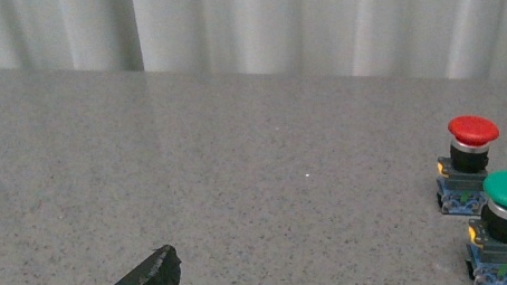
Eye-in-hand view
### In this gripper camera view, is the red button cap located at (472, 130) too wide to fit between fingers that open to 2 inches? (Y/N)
N

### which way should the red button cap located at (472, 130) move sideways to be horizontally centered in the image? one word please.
left

